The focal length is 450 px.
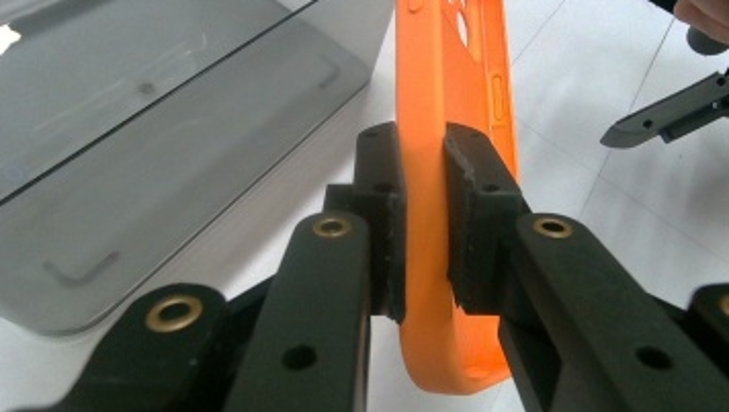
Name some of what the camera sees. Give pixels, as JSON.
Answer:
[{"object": "smoky clear box", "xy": [107, 109]}]

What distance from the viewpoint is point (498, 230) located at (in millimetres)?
85

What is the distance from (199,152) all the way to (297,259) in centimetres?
11.1

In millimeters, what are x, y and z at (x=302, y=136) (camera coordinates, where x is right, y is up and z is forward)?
(-35, 39, 252)

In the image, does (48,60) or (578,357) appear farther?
(48,60)

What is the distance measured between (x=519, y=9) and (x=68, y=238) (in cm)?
36.3

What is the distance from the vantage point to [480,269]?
0.09 m

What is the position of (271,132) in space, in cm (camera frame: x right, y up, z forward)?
(-4.3, 3.5, 21.1)

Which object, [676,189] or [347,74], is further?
[676,189]

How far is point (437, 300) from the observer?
0.10 m

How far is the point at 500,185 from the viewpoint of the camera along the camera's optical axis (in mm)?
86

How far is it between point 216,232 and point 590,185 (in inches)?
9.16

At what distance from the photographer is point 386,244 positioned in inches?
3.50

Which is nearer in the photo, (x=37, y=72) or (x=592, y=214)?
(x=37, y=72)

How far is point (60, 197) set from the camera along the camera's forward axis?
0.12 meters

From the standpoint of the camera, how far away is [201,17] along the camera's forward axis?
284mm

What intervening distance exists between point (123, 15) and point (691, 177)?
0.40m

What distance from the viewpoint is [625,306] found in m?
0.06
